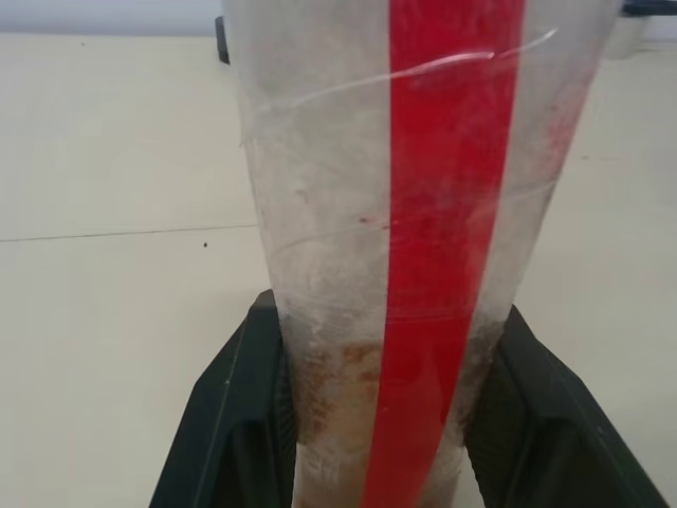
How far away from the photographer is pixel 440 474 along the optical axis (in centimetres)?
7.2

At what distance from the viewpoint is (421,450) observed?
68 mm

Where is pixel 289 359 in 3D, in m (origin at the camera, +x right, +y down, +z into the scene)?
(-0.008, 0.017, 0.069)

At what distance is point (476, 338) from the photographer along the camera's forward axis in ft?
0.204

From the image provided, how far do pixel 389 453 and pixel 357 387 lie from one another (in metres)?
0.014

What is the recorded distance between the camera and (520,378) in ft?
0.200

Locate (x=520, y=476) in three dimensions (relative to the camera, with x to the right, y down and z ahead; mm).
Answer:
(27, 33, 62)

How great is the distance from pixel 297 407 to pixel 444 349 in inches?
1.08

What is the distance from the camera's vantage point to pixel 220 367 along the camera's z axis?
2.53 inches

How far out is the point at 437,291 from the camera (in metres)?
0.057

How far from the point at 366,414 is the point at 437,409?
0.036ft

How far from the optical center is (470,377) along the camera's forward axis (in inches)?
2.55

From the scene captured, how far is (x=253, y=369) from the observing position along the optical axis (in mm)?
63

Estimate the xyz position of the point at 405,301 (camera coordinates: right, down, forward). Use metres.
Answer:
(0.009, 0.006, 0.057)

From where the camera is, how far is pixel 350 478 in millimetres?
72
